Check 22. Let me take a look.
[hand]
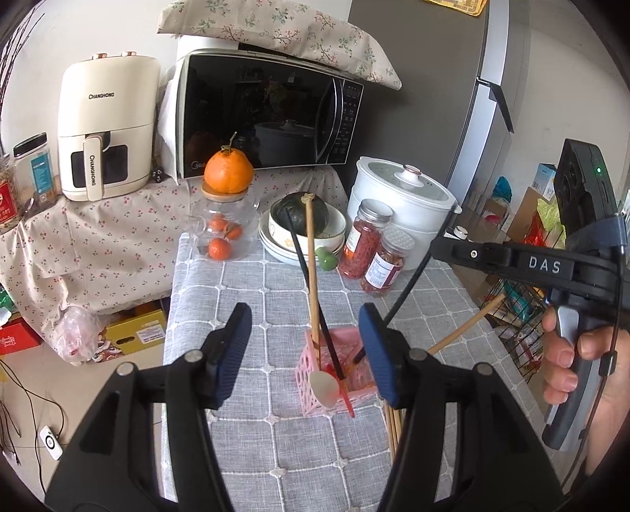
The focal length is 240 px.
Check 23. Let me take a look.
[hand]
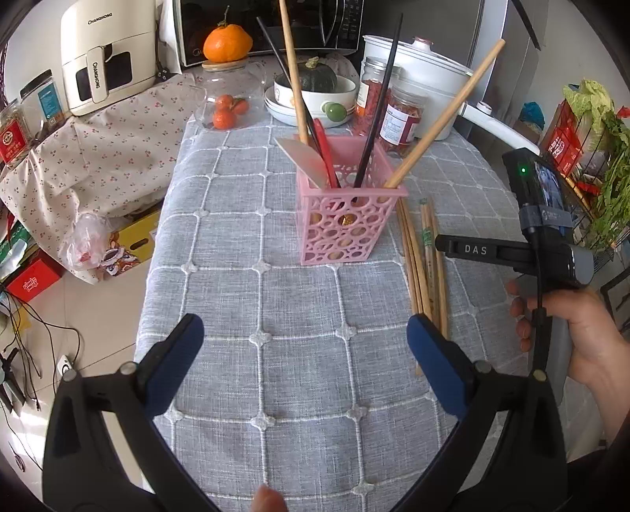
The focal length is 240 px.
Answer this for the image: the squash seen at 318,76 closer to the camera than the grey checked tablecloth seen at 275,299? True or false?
False.
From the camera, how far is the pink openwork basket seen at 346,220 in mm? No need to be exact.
~182 mm.
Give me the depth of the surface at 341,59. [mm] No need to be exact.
~529 mm.
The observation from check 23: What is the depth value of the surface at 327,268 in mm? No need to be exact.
~229 mm.
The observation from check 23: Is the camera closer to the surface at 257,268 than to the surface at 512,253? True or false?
False.
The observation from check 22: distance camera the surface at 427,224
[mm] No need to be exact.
~405 mm.
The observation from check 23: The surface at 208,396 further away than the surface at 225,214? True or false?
False.
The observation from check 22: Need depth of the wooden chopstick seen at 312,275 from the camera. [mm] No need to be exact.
~202 mm.
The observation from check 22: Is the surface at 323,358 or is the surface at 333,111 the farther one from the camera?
The surface at 333,111.
